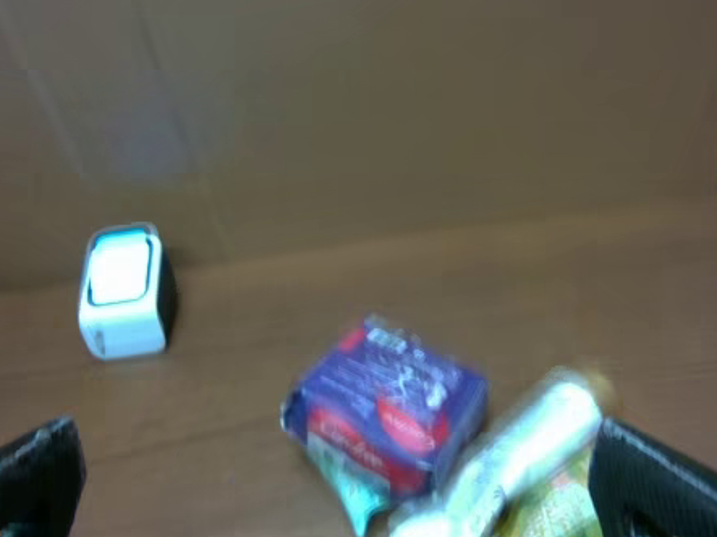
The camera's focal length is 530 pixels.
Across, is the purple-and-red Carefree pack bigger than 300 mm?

No.

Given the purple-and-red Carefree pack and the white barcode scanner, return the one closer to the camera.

The purple-and-red Carefree pack is closer to the camera.

